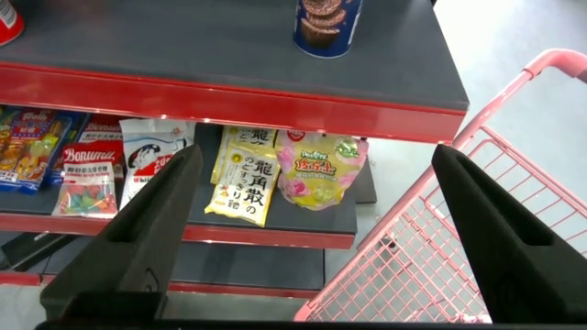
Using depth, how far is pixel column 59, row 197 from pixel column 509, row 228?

I get 30.6in.

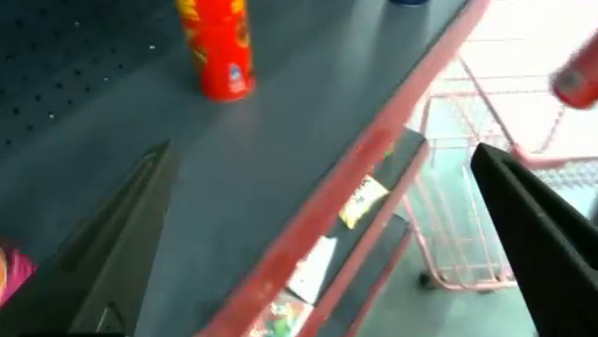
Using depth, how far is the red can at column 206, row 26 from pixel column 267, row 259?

I get 9.1in.

